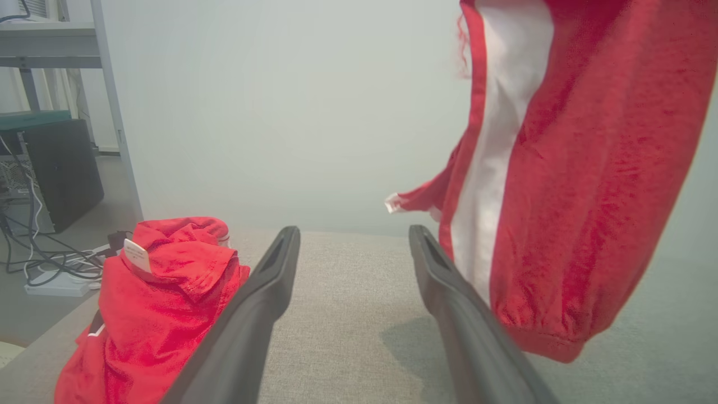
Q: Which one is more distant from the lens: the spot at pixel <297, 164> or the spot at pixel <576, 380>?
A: spot at pixel <297, 164>
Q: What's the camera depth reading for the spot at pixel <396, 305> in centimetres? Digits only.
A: 32.6
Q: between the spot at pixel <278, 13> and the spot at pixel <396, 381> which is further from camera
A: spot at pixel <278, 13>
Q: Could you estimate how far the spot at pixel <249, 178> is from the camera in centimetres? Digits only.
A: 74.3
